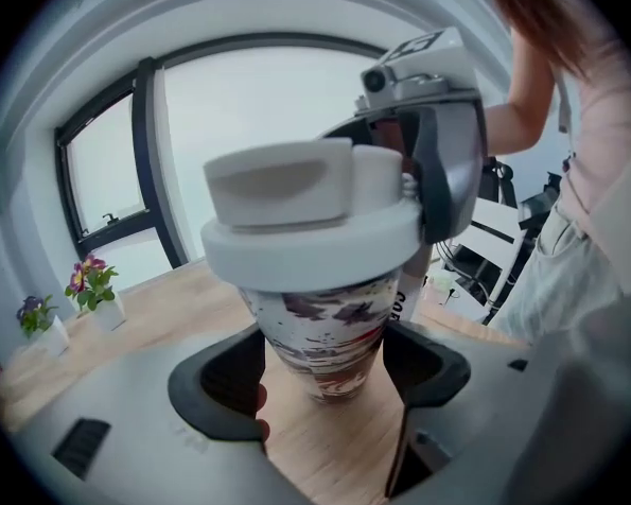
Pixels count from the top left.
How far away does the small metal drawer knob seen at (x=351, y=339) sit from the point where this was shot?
I can't answer that: there isn't a small metal drawer knob in the photo.
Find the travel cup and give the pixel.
(x=323, y=333)
